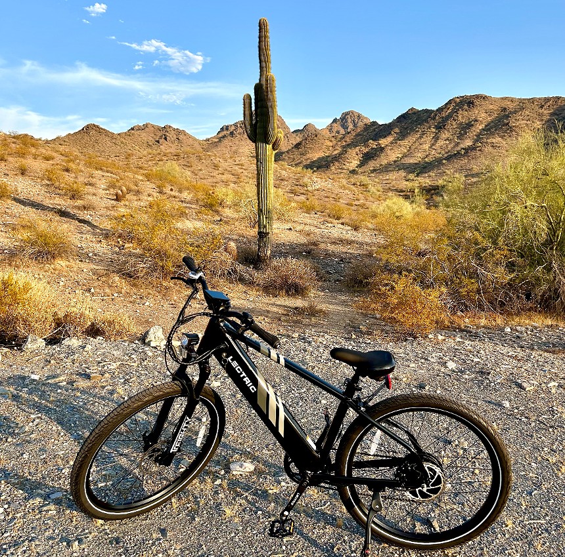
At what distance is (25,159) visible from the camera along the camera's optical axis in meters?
19.5

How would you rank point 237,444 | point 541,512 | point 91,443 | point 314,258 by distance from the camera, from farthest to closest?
point 314,258 > point 237,444 > point 541,512 > point 91,443

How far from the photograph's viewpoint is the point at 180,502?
2.56 meters

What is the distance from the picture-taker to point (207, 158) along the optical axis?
117ft

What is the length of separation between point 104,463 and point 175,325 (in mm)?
1532

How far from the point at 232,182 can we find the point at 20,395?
24.1 meters

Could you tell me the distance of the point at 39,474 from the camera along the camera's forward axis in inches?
107

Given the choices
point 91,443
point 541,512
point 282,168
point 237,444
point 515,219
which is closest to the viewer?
point 91,443

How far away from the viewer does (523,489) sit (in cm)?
279

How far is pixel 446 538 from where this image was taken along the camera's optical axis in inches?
89.6

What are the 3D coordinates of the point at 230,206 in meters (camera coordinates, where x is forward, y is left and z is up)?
(17.52, 2.30, 3.22)

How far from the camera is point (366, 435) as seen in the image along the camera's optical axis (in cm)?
217

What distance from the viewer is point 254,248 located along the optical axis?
10.8 metres

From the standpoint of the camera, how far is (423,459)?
7.00 ft

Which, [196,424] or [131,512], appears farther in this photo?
[196,424]

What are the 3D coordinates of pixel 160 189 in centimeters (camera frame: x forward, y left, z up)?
(1900, 589, 429)

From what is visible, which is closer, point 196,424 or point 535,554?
point 535,554

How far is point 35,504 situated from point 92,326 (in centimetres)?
325

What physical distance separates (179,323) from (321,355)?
3496 mm

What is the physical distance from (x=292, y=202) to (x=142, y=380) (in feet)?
56.5

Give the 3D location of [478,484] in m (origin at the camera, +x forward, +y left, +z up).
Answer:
(2.72, -1.36, -1.43)

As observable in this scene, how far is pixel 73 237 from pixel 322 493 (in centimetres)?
985
